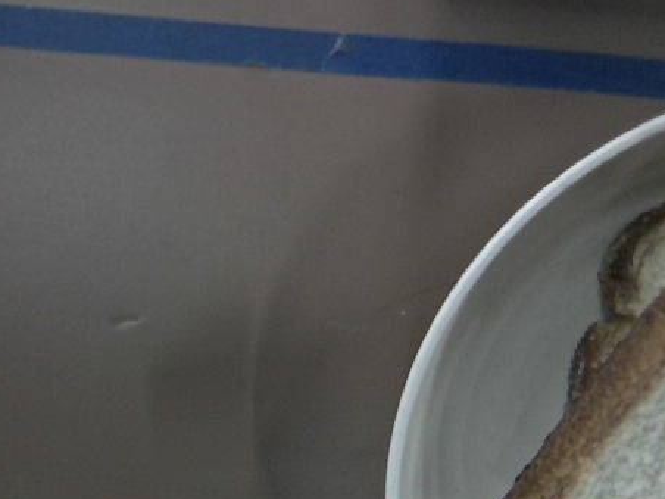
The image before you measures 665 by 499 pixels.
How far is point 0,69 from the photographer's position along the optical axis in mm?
152

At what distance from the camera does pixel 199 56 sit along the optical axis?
15.9 cm

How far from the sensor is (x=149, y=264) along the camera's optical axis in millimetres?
165

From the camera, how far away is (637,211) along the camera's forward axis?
0.17 m

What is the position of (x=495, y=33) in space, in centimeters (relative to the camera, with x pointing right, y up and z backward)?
(3.9, 5.2, -16.9)

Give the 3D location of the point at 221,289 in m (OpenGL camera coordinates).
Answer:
(-0.028, -0.010, -0.169)

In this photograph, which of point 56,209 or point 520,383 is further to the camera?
point 520,383

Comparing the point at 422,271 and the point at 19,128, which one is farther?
the point at 422,271

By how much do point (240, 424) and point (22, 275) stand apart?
6.6 cm

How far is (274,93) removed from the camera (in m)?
0.16

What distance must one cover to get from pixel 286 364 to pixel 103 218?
0.192 feet

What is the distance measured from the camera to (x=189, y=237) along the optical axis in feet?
0.54

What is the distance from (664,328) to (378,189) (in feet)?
0.23

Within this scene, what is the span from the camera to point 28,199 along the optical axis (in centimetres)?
15.8

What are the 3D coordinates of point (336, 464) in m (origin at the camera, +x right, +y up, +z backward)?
(0.001, -0.059, -0.183)

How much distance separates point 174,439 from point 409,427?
0.06 meters

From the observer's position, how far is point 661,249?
166mm

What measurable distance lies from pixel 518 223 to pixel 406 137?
0.03 meters

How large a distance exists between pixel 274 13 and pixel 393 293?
0.244 ft

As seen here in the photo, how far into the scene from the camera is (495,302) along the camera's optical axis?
171 millimetres

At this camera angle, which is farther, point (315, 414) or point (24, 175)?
point (315, 414)
